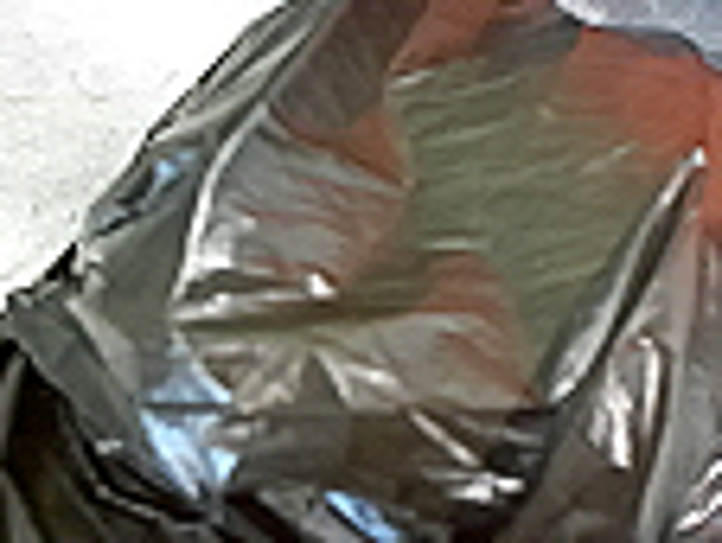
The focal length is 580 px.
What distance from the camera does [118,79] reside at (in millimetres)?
274

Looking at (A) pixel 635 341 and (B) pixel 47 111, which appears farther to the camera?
(B) pixel 47 111

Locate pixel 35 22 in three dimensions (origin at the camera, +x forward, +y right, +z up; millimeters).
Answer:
(261, -139, 107)

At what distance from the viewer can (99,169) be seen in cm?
27.6

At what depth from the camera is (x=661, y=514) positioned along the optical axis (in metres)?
0.115

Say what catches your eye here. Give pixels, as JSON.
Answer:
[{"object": "trash bag", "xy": [507, 220]}]

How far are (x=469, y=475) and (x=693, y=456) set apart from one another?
0.048 m

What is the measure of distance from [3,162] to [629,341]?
26.3 centimetres

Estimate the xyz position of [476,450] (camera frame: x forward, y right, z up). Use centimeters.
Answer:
(12.0, 2.4, -3.8)

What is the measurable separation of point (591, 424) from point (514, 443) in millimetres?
16

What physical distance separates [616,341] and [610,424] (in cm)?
1.7

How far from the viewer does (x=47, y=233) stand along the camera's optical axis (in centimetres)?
27.1

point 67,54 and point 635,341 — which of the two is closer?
point 635,341

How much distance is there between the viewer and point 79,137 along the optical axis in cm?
27.1

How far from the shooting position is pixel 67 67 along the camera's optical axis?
0.875 ft

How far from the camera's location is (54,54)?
0.265m

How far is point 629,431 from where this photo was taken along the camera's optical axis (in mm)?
116
